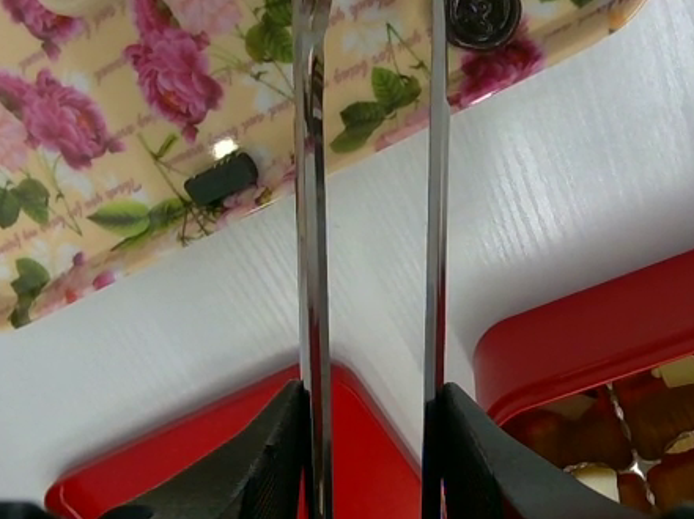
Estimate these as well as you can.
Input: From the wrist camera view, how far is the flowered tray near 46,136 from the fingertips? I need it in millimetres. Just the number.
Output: 171
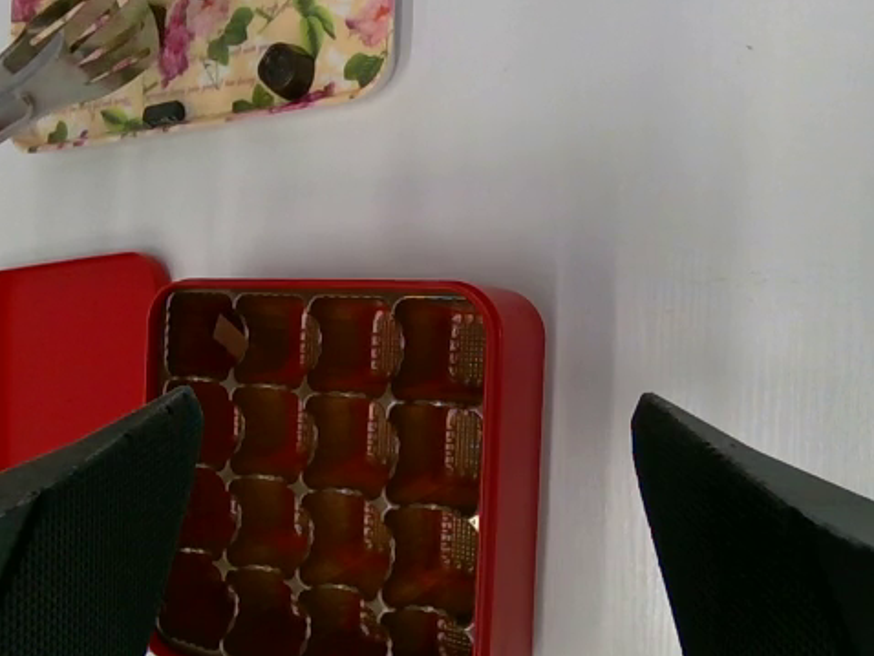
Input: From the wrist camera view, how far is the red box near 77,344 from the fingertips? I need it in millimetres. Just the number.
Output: 382
